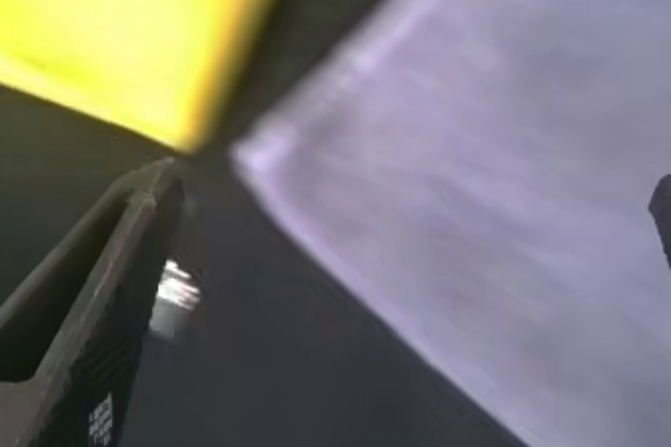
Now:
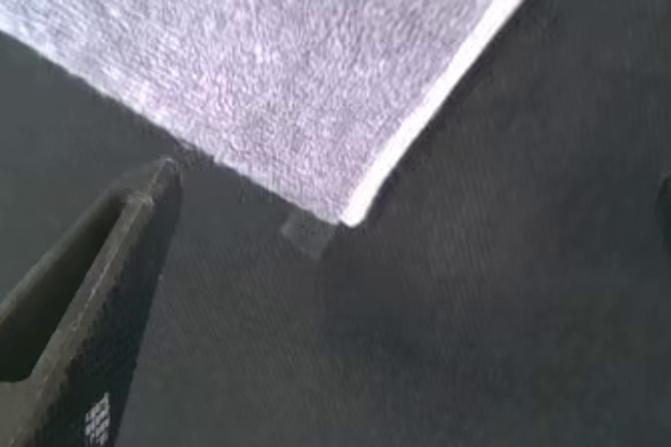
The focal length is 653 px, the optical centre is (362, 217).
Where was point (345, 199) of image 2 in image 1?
out of view
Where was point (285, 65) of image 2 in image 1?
out of view
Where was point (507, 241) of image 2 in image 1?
out of view
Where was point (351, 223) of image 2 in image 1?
out of view
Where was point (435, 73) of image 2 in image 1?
out of view
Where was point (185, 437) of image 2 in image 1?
out of view
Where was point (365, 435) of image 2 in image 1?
out of view
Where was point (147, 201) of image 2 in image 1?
on the gripper
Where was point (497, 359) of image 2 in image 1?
out of view
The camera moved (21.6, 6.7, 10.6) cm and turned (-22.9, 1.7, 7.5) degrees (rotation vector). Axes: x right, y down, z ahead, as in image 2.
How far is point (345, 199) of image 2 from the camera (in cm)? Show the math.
Match in image 1: out of view, so can't triangulate
Estimated depth ≈ 18.2 cm
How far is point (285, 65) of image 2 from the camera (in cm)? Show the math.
Match in image 1: out of view, so can't triangulate
Estimated depth ≈ 16.5 cm
